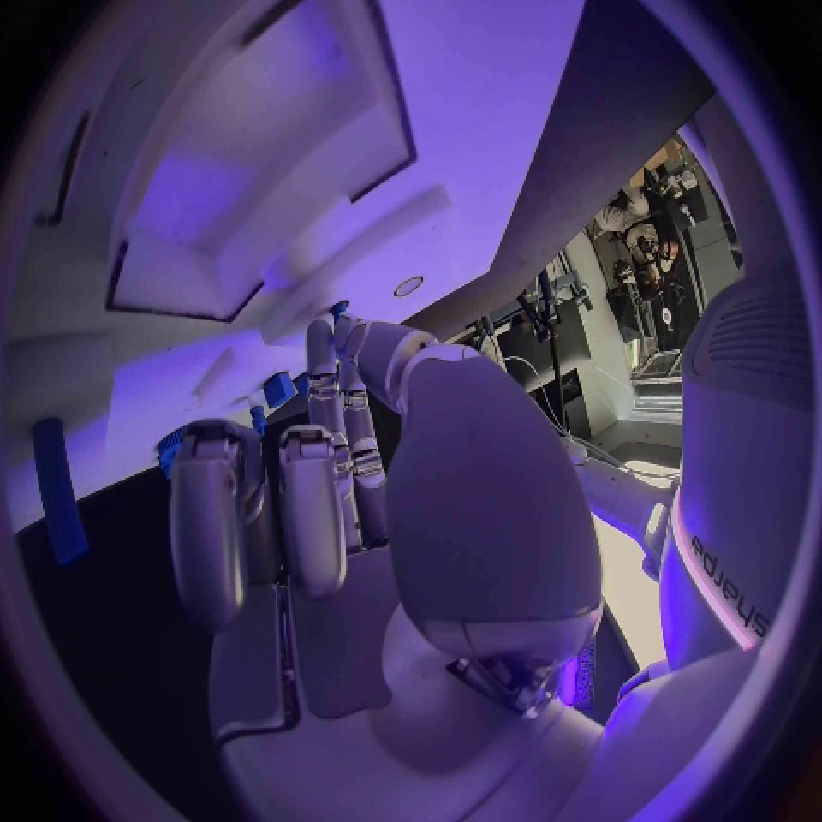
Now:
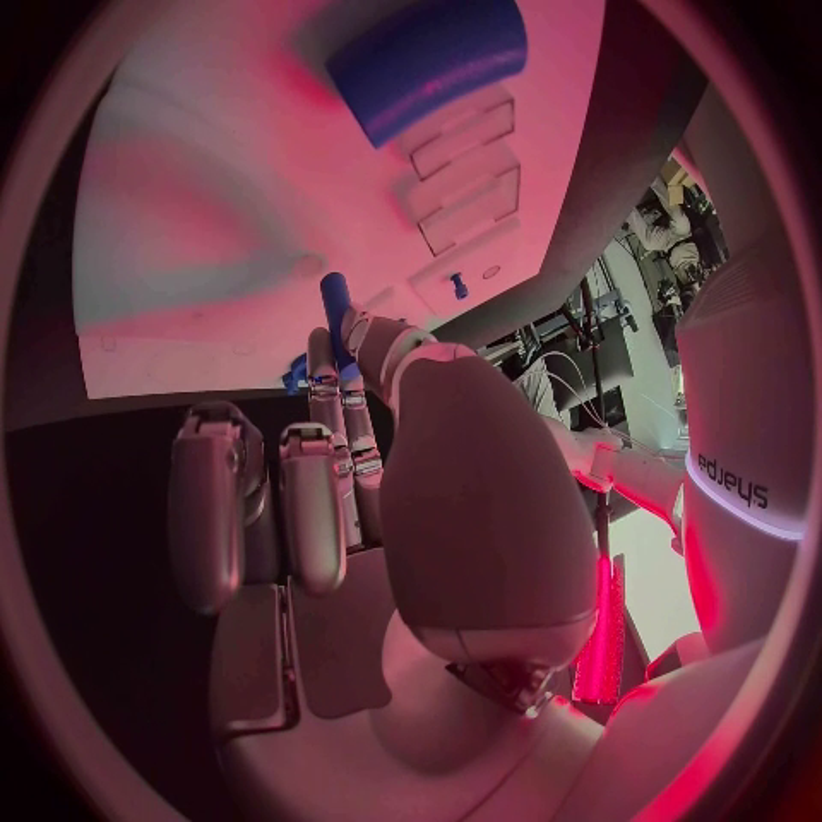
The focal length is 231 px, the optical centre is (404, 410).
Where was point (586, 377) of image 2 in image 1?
[543, 360]
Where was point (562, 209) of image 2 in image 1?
[532, 175]
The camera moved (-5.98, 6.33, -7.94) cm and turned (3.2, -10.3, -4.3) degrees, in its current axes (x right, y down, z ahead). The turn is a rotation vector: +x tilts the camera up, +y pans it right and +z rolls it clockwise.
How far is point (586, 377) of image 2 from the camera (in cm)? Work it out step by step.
In image 1: (543, 360)
Lens distortion: too large to triangulate
Estimated depth ~ 121.1 cm
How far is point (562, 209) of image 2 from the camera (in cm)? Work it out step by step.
In image 1: (532, 175)
Lens distortion: too large to triangulate
Estimated depth ~ 16.5 cm
